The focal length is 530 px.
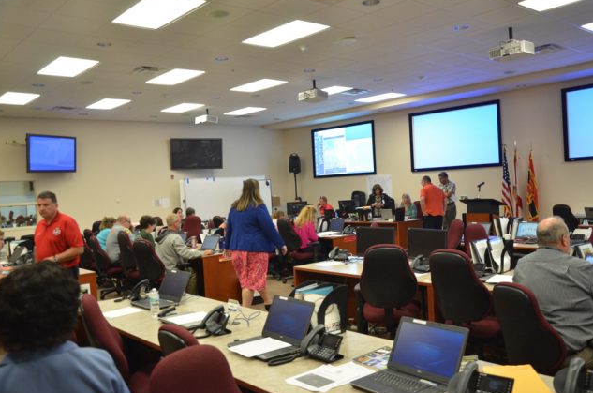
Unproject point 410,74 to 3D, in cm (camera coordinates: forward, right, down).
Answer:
(959, 208, -222)

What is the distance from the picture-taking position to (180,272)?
413 centimetres

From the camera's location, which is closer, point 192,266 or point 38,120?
point 192,266

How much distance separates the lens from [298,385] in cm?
233

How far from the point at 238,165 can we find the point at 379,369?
13.5 m

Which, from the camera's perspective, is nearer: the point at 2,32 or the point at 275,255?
the point at 2,32

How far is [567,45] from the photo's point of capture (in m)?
7.98

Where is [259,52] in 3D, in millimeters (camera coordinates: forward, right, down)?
(7403, -527, -2028)

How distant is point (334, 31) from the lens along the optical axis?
6649 millimetres

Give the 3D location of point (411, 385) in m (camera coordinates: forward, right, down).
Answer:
(2.26, 0.50, 0.81)

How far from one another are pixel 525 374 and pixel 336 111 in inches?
472

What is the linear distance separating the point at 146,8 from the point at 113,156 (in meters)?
8.28

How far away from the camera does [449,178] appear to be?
12460mm

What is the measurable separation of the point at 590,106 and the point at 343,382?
385 inches

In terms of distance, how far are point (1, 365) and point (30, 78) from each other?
7775 mm

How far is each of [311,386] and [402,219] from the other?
8.43 meters

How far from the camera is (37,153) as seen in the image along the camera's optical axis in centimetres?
1162

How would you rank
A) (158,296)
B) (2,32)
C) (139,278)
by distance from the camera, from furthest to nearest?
(139,278)
(2,32)
(158,296)

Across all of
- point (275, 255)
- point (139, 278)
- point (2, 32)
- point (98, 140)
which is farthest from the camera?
point (98, 140)

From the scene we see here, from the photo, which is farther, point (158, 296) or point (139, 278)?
point (139, 278)

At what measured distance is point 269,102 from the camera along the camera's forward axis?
1175 centimetres

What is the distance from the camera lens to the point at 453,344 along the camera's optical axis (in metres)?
2.30

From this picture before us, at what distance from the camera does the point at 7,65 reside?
735cm
